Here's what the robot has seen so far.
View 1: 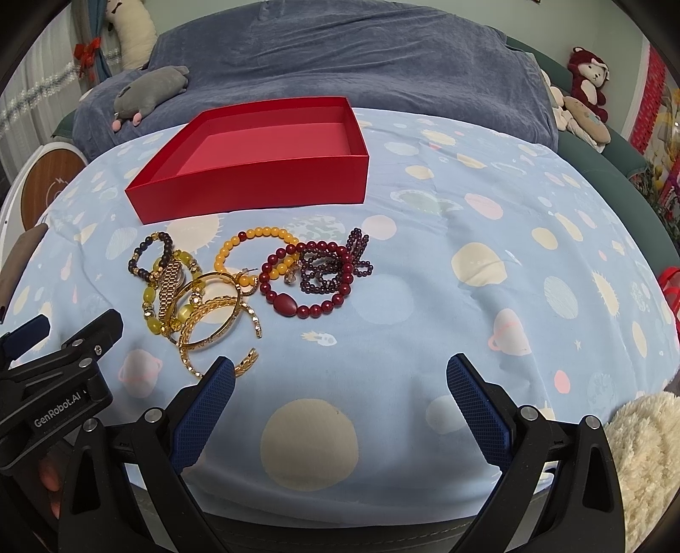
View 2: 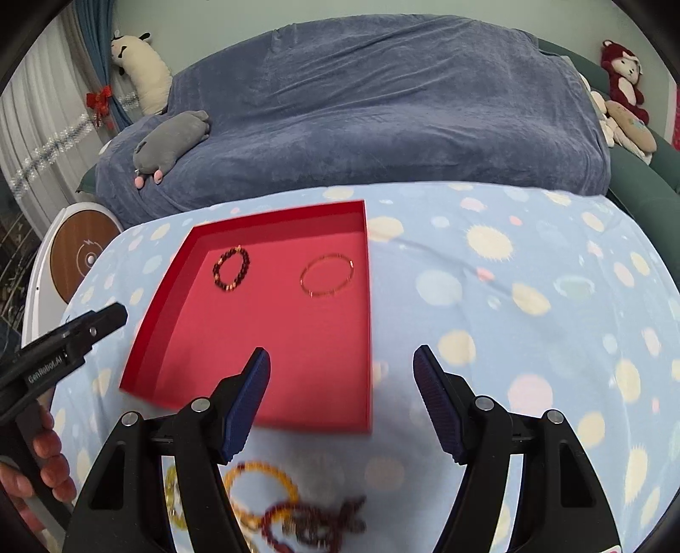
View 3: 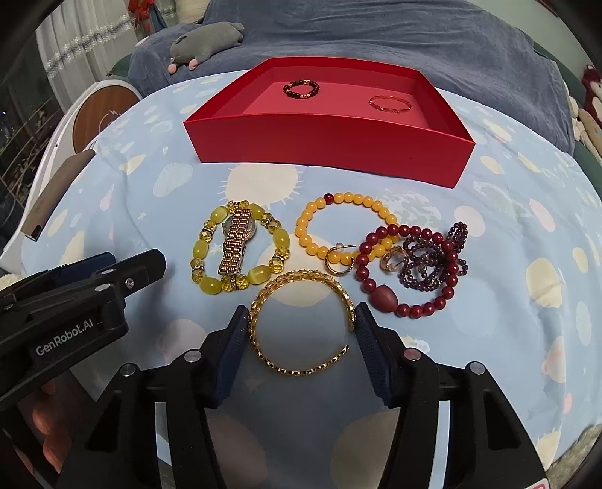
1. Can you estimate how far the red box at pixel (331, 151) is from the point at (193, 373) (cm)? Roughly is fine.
around 17cm
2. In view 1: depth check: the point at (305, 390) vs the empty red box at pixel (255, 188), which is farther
the empty red box at pixel (255, 188)
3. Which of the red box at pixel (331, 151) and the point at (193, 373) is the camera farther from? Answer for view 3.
the red box at pixel (331, 151)
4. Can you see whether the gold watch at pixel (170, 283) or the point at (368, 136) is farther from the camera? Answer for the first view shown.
the point at (368, 136)
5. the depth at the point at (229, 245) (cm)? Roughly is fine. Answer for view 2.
around 35cm
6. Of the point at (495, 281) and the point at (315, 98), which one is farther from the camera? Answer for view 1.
the point at (315, 98)
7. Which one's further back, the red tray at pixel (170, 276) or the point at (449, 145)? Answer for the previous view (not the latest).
the point at (449, 145)
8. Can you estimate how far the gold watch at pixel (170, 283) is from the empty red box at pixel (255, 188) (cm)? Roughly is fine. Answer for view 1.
around 11cm
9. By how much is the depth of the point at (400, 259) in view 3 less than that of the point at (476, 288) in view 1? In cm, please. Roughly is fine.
4cm
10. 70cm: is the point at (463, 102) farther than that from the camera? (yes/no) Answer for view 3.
no
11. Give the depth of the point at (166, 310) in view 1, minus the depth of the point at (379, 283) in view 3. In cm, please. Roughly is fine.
3cm
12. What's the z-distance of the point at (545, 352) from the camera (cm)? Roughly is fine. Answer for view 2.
around 19cm
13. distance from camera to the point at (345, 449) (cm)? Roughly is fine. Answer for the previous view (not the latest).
around 17cm
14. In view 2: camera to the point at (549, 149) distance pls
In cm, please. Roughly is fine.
around 60cm
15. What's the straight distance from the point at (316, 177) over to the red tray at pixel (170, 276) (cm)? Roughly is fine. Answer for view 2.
around 62cm
